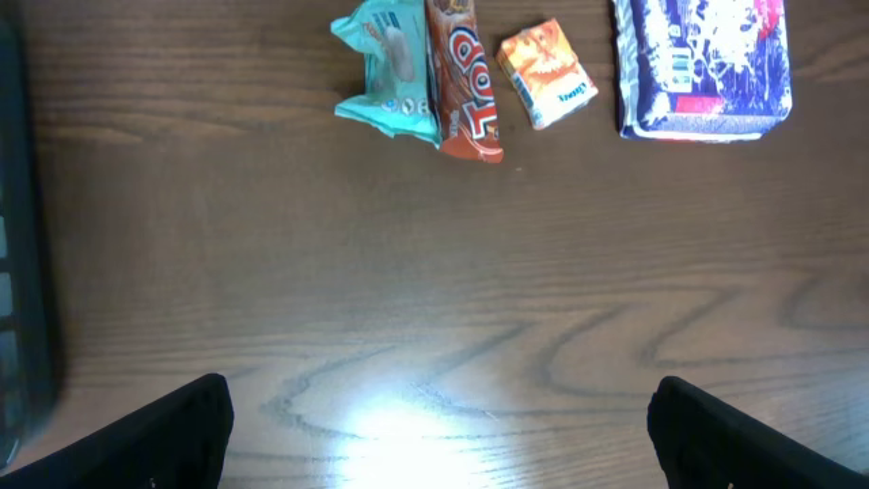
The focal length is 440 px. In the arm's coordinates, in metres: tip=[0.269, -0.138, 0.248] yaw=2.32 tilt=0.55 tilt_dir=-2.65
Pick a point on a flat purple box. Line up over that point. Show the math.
Flat purple box: pixel (704, 68)
Spot straight below the gripper: (386, 310)
Gap right in the image ≈ 0.230 m
Gap up in the image ≈ 0.185 m
Image right, in the arm's axes = (cos(yaw), sin(yaw)) = (cos(2.32), sin(2.32)) = (-0.681, 0.732)
Image up, in the arm's axes = (-sin(yaw), cos(yaw)) = (-0.732, -0.681)
Move = gap right × image right + gap up × image up = 0.230 × (-0.681, 0.732) + 0.185 × (-0.732, -0.681) = (-0.292, 0.042) m
Goal = tip + move = (0.269, -0.138) + (-0.292, 0.042) = (-0.023, -0.096) m
Distance to move = √((-0.292)² + 0.042²) = 0.295 m
Already lined up (within 0.02 m)? 0.295 ≥ 0.02, so no
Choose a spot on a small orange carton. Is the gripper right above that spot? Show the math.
Small orange carton: pixel (546, 72)
Spot straight below the gripper: (386, 310)
Gap right in the image ≈ 0.118 m
Gap up in the image ≈ 0.186 m
Image right, in the arm's axes = (cos(yaw), sin(yaw)) = (cos(2.32), sin(2.32)) = (-0.681, 0.732)
Image up, in the arm's axes = (-sin(yaw), cos(yaw)) = (-0.732, -0.681)
Move = gap right × image right + gap up × image up = 0.118 × (-0.681, 0.732) + 0.186 × (-0.732, -0.681) = (-0.217, -0.040) m
Goal = tip + move = (0.269, -0.138) + (-0.217, -0.040) = (0.052, -0.178) m
Distance to move = √((-0.217)² + (-0.040)²) = 0.221 m
Lined up (within 0.02 m)? 0.221 ≥ 0.02, so no
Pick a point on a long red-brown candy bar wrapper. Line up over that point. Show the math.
Long red-brown candy bar wrapper: pixel (462, 82)
Spot straight below the gripper: (386, 310)
Gap right in the image ≈ 0.052 m
Gap up in the image ≈ 0.173 m
Image right, in the arm's axes = (cos(yaw), sin(yaw)) = (cos(2.32), sin(2.32)) = (-0.681, 0.732)
Image up, in the arm's axes = (-sin(yaw), cos(yaw)) = (-0.732, -0.681)
Move = gap right × image right + gap up × image up = 0.052 × (-0.681, 0.732) + 0.173 × (-0.732, -0.681) = (-0.162, -0.080) m
Goal = tip + move = (0.269, -0.138) + (-0.162, -0.080) = (0.107, -0.218) m
Distance to move = √((-0.162)² + (-0.080)²) = 0.181 m
Already lined up (within 0.02 m)? 0.181 ≥ 0.02, so no
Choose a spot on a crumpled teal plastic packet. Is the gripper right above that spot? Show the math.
Crumpled teal plastic packet: pixel (387, 75)
Spot straight below the gripper: (386, 310)
Gap right in the image ≈ -0.003 m
Gap up in the image ≈ 0.173 m
Image right, in the arm's axes = (cos(yaw), sin(yaw)) = (cos(2.32), sin(2.32)) = (-0.681, 0.732)
Image up, in the arm's axes = (-sin(yaw), cos(yaw)) = (-0.732, -0.681)
Move = gap right × image right + gap up × image up = -0.003 × (-0.681, 0.732) + 0.173 × (-0.732, -0.681) = (-0.125, -0.120) m
Goal = tip + move = (0.269, -0.138) + (-0.125, -0.120) = (0.144, -0.258) m
Distance to move = √((-0.125)² + (-0.120)²) = 0.173 m
Lined up (within 0.02 m)? 0.173 ≥ 0.02, so no
